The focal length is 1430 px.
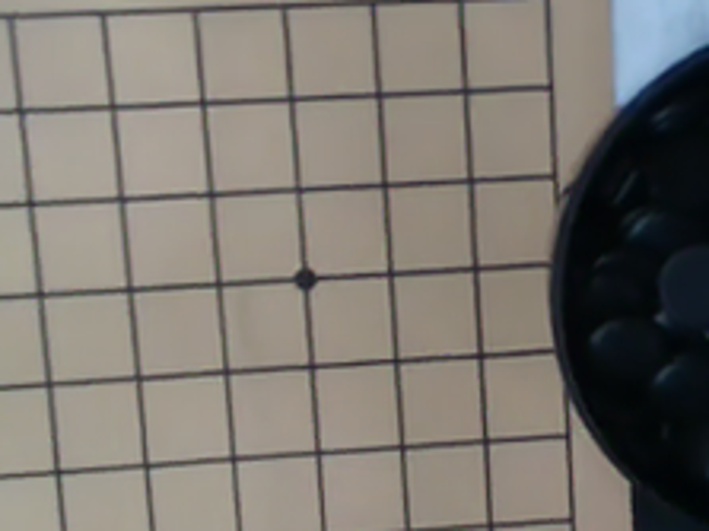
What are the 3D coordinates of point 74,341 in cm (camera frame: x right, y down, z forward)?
(-7.2, 2.0, 38.8)

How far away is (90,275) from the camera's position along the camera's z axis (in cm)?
38.6

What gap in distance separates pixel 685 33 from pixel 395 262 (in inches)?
3.82

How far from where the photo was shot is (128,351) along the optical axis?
0.388m

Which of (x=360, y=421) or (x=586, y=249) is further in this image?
(x=360, y=421)

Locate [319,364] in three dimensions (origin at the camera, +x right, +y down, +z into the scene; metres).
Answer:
(-0.009, 0.026, 0.385)

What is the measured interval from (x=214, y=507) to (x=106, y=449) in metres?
0.032

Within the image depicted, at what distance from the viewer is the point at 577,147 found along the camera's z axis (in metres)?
0.376

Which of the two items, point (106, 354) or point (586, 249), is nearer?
point (586, 249)

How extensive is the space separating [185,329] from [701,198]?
0.456 feet

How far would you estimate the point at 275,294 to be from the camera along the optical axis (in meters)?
0.384

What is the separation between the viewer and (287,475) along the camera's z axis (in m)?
0.388

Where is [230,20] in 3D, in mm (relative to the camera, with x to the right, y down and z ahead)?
(-31, -62, 378)

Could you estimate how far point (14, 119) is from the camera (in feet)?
1.258

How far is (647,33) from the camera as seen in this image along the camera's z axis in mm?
373

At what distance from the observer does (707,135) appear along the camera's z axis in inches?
13.23

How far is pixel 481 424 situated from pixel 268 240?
0.075 m

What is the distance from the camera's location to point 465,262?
0.381 metres

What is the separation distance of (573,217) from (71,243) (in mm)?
134

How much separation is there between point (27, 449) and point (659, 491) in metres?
0.166

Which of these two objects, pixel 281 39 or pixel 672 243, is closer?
pixel 672 243
